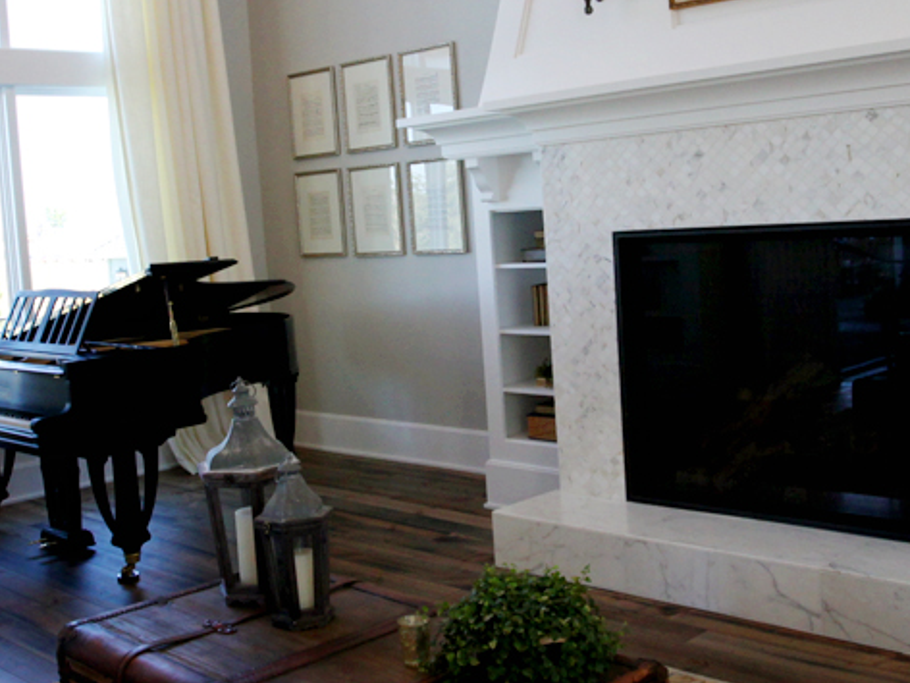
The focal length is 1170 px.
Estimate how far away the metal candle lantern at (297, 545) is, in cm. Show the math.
Edges: (289, 462), (295, 628)
True size: about 37.6 cm
Size in pixels = sqrt((295 - 289)^2 + (628 - 462)^2) = 166 px
Distance from the camera = focal length * true size / size in pixels = 1170 * 37.6 / 166 = 265.0 cm
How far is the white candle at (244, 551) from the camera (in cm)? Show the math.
Edges: (243, 506), (248, 585)
True size: about 19.2 cm
Size in pixels = sqrt((248 - 243)^2 + (585 - 506)^2) = 79 px
Distance from the camera = focal length * true size / size in pixels = 1170 * 19.2 / 79 = 284.4 cm
